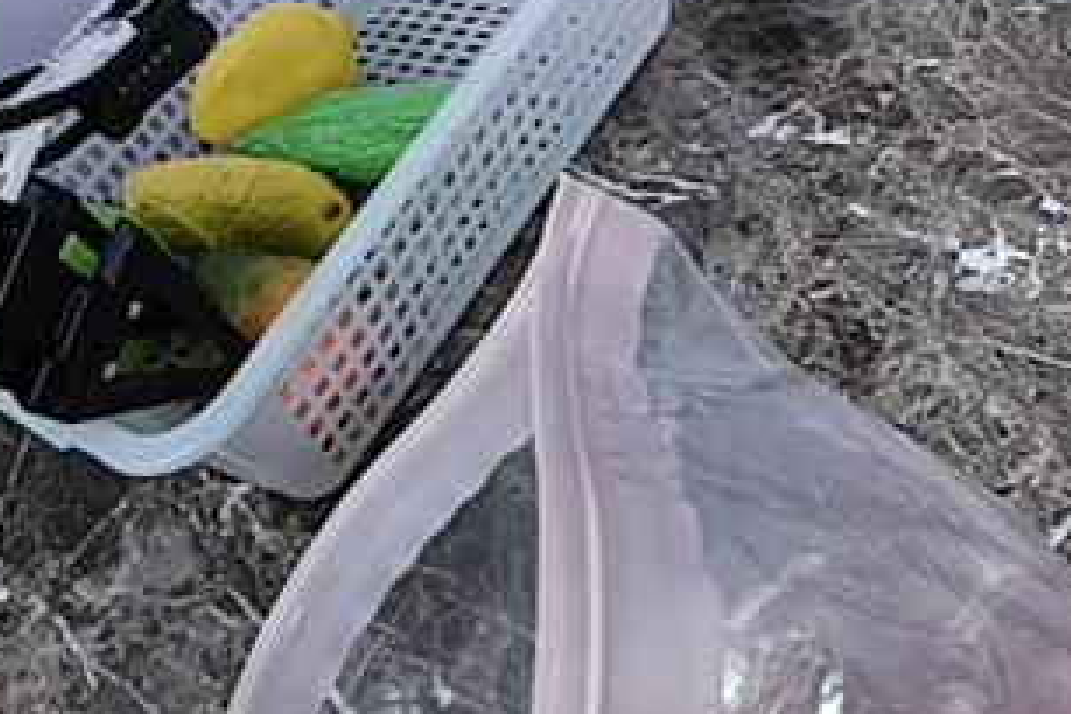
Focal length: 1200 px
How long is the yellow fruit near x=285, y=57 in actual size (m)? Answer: 0.083 meters
